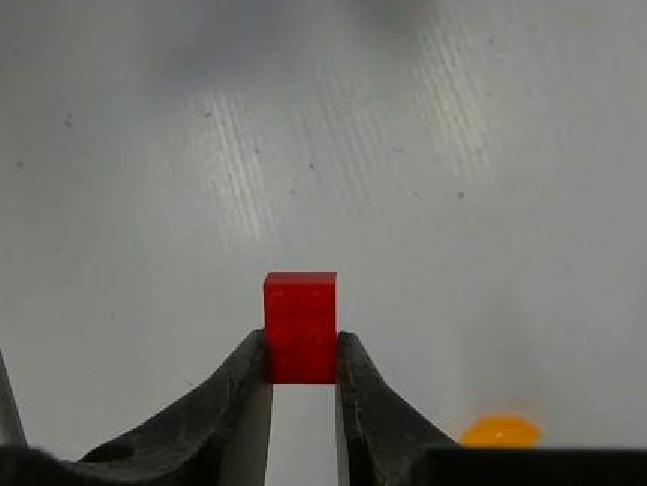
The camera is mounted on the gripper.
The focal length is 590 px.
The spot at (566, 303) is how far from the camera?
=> approx. 29.1 cm
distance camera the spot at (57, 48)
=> approx. 33.9 cm
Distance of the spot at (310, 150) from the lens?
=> approx. 31.4 cm
